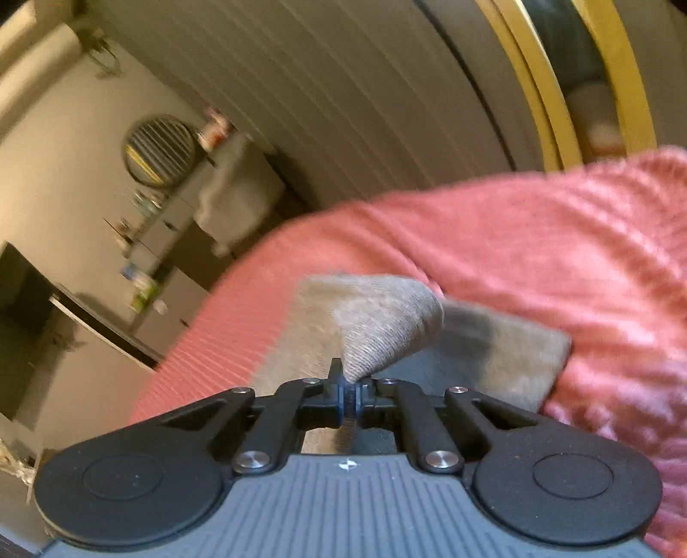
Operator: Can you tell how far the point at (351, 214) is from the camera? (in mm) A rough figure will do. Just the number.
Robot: 538
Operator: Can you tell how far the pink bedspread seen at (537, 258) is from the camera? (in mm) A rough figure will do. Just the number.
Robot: 236
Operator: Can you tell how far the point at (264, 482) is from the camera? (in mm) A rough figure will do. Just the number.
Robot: 51
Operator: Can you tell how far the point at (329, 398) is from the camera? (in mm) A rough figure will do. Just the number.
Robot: 94
